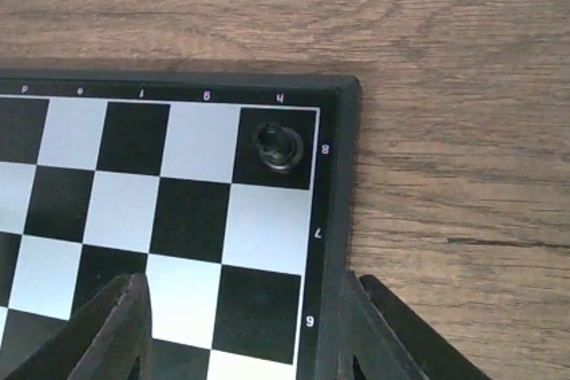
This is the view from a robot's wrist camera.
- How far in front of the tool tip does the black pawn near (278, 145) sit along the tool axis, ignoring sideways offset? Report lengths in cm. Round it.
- roughly 9 centimetres
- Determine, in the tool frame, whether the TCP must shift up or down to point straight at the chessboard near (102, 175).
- down
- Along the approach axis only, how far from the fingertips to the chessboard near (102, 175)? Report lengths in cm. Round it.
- roughly 12 centimetres
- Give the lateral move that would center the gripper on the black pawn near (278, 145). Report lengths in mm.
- right by 12 millimetres
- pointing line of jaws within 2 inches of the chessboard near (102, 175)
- no
